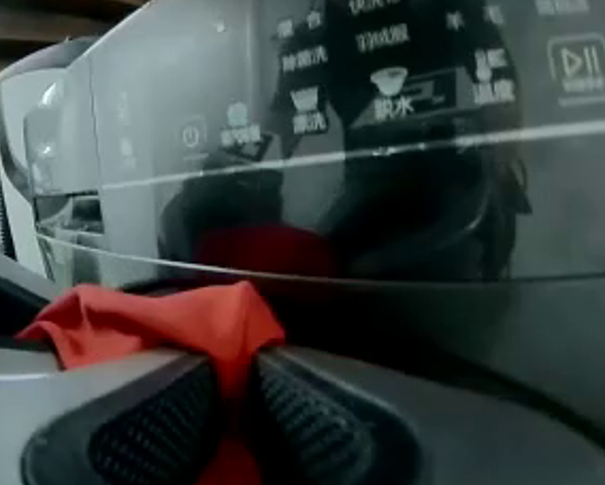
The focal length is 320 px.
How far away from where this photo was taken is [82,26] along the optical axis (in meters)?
1.09

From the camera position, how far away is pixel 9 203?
0.48m

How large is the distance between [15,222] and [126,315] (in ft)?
2.11

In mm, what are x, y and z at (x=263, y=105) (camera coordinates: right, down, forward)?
(-14, -52, 113)

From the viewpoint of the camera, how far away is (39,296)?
123 mm

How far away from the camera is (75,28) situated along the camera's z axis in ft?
3.50

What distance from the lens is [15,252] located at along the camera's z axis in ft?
1.67

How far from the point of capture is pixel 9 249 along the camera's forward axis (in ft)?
1.68

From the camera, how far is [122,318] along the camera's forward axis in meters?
0.10

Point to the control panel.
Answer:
(439, 77)

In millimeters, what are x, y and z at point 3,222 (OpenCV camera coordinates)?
(-624, -19, 497)

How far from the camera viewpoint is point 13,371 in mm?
88

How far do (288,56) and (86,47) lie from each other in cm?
59.5
